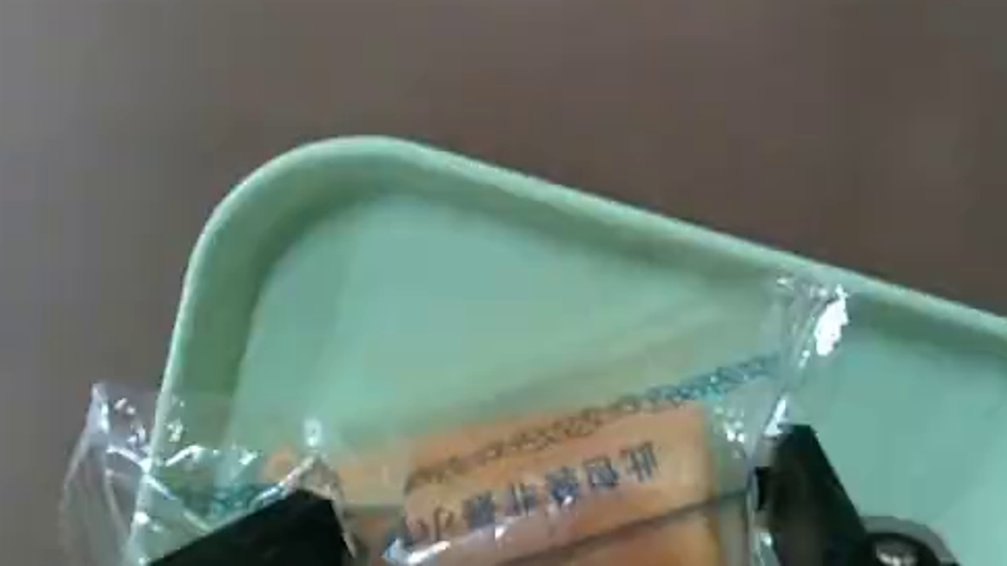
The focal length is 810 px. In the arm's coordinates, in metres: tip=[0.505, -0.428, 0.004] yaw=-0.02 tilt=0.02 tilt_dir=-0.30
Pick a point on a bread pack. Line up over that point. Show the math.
Bread pack: at (554, 500)
Where the gripper would land: (555, 440)
Error right in the image ≈ 0.001 m
Error up in the image ≈ 0.000 m
Image right, in the arm's axes = (cos(yaw), sin(yaw)) = (cos(-0.02), sin(-0.02)) = (1.000, -0.020)
Image up, in the arm's axes = (-sin(yaw), cos(yaw)) = (0.020, 1.000)
Move = error right × image right + error up × image up = 0.001 × (1.000, -0.020) + 0.000 × (0.020, 1.000) = (0.001, 0.000) m
New position = tip + move = (0.505, -0.428) + (0.001, 0.000) = (0.506, -0.428) m
Length of the move = √(0.001² + 0.000²) = 0.001 m
Lined up to begin with (within 0.02 m)? 0.001 < 0.02, so yes
